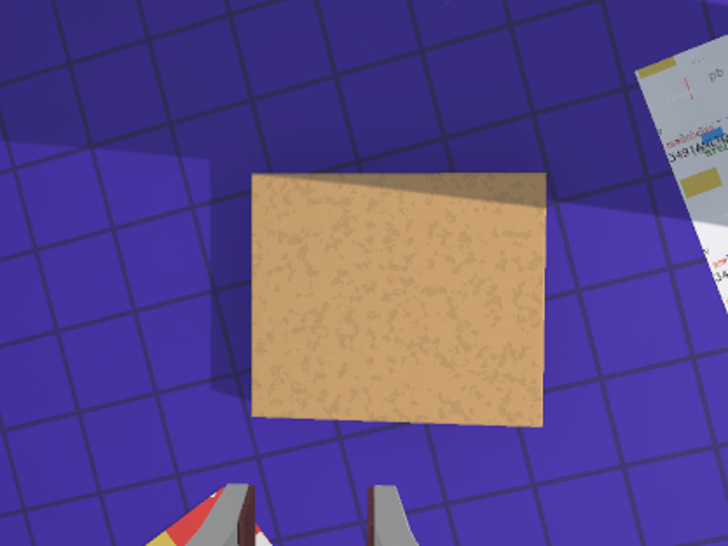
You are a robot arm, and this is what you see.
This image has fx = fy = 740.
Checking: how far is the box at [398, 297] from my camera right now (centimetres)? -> 29.2 centimetres
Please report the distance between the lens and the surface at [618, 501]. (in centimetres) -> 30.6 centimetres
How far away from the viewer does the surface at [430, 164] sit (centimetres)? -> 30.8 centimetres
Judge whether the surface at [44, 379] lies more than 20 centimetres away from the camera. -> yes
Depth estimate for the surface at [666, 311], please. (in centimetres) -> 29.9 centimetres
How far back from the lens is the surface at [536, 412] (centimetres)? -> 28.8 centimetres
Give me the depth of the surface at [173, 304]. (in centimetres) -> 32.6 centimetres
